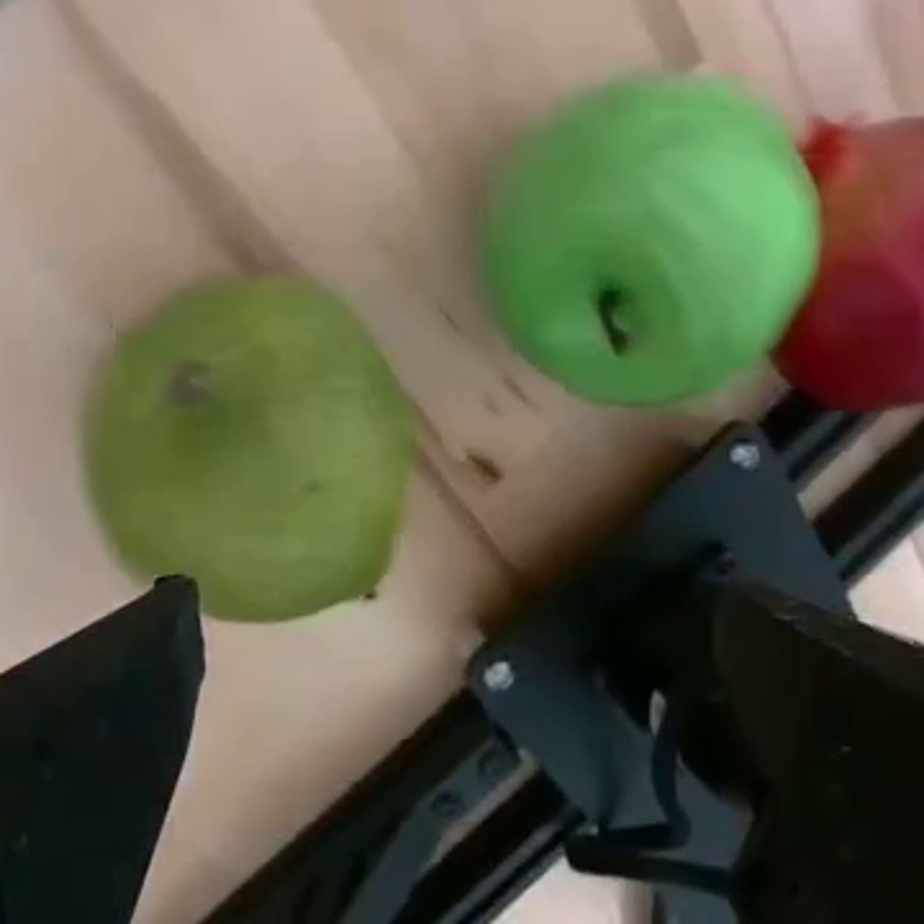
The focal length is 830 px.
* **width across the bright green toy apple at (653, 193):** 7.8 centimetres
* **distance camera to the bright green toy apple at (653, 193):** 18.2 centimetres
